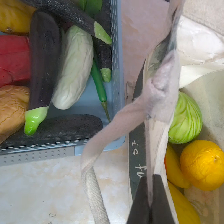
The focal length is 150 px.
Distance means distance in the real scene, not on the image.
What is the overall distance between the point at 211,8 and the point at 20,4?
10.37 inches

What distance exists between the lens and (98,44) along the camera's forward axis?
272 millimetres

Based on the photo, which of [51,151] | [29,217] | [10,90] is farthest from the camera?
[29,217]

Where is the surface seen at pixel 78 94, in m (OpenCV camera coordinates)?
(-0.050, -0.028, 0.259)

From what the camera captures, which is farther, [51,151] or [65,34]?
[65,34]

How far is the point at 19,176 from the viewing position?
0.889 ft

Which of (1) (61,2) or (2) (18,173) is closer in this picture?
(1) (61,2)

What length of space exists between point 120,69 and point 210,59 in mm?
127

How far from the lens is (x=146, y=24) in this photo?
12.67 inches

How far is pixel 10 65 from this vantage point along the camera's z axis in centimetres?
23.2

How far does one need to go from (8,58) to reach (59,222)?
0.241m

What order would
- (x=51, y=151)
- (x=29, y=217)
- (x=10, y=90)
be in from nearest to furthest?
1. (x=51, y=151)
2. (x=10, y=90)
3. (x=29, y=217)

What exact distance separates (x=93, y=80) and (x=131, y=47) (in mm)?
112

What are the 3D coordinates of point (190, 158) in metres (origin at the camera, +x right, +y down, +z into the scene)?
(0.117, 0.066, 0.201)

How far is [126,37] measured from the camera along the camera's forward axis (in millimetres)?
313

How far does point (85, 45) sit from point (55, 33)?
0.144 ft

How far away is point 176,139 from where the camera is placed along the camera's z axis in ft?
0.722

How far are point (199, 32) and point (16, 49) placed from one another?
0.240 m

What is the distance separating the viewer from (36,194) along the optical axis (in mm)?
270

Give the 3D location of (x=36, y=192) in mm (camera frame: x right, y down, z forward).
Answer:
(-111, 117, 271)

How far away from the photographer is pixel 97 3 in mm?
250

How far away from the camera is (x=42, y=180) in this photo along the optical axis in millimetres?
273

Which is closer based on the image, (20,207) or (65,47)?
(65,47)
